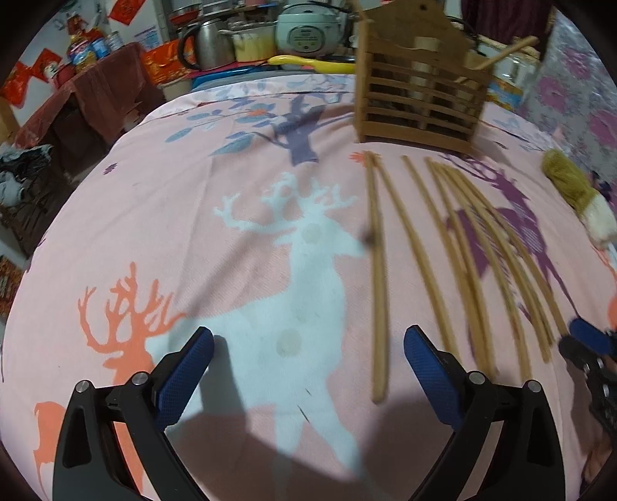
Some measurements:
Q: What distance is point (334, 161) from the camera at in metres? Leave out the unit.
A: 0.196
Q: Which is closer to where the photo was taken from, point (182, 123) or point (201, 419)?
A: point (201, 419)
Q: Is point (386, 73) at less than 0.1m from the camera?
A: No.
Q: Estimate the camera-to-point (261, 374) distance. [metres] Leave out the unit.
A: 0.103
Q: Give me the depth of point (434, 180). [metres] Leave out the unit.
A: 0.187
